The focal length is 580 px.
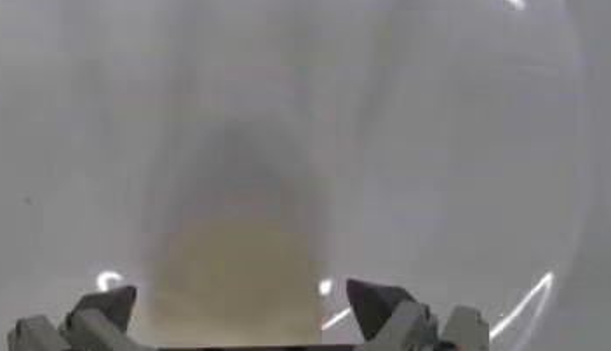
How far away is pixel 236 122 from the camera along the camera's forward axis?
10.72 inches

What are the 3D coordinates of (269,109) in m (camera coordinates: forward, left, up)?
(0.276, 0.018, 0.031)

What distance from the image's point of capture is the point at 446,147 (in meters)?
0.29

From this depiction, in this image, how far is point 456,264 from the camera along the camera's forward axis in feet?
0.96

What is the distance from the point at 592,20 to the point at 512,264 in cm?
13.2

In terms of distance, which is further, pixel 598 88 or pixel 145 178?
pixel 598 88

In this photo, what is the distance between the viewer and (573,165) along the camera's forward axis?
0.965 feet

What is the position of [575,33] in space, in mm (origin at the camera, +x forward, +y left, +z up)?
(309, -135, 72)

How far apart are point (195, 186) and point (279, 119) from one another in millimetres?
52

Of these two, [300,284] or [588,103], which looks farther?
[588,103]

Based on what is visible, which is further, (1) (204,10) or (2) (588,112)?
(2) (588,112)

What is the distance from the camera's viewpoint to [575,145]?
0.29 meters

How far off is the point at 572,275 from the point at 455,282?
0.209 ft

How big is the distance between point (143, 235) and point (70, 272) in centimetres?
3.8

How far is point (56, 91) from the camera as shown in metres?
0.25

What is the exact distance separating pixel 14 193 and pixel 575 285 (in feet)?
0.92

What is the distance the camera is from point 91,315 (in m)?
0.17

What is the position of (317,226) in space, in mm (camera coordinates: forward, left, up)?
(281, -5, -25)

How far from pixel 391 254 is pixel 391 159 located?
47mm

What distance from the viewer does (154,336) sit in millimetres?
263

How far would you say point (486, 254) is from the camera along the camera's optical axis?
29.4 cm
